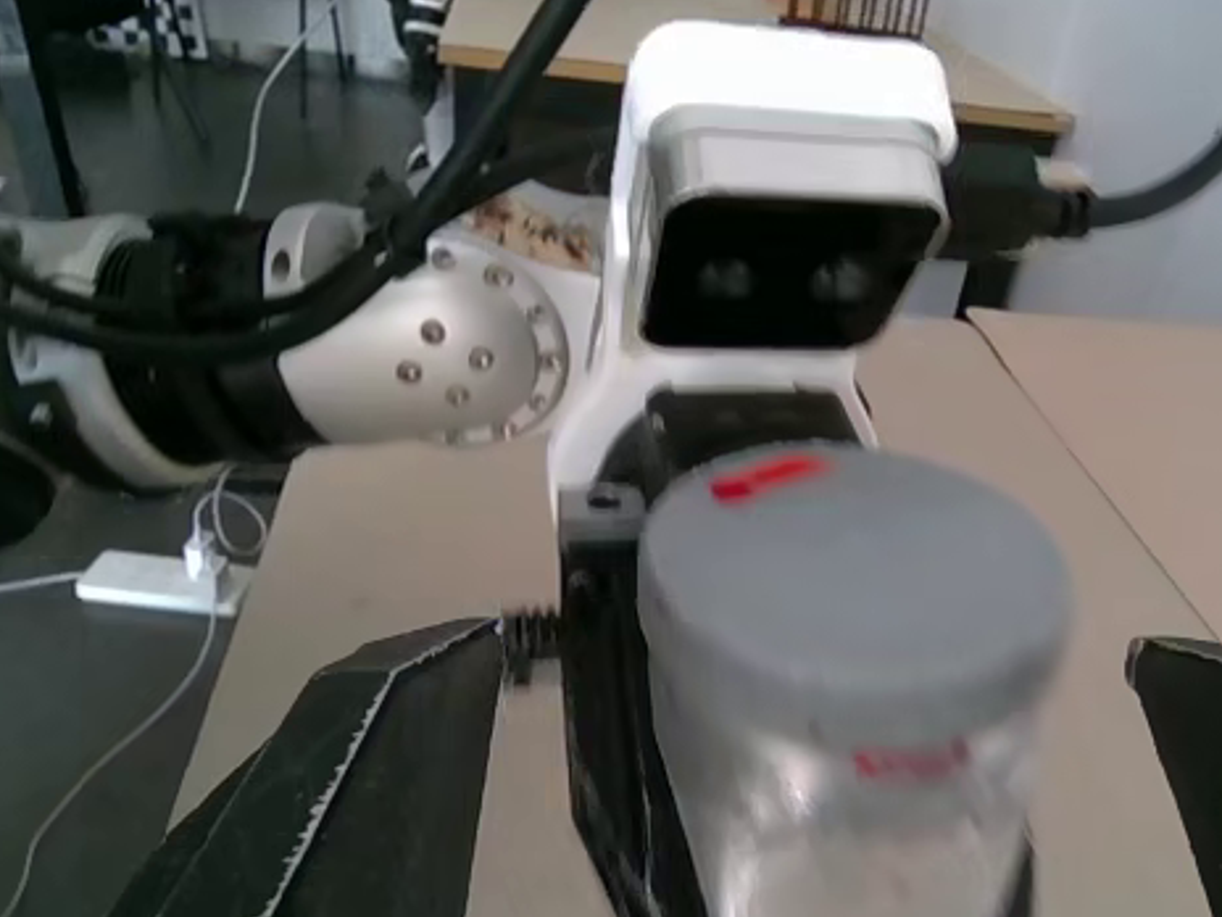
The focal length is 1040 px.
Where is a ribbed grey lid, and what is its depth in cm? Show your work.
Location: (836, 594)
Opposite edges: (640, 562), (1064, 633)
Size in pixels = sqrt((1064 - 640)**2 + (633 - 562)**2) = 430 px
Real size ~ 4.4 cm
Depth = focal length * real size / size in pixels = 1040 * 4.4 / 430 = 10.6 cm
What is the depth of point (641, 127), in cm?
13.9
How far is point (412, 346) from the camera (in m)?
0.23
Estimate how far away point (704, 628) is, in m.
0.10
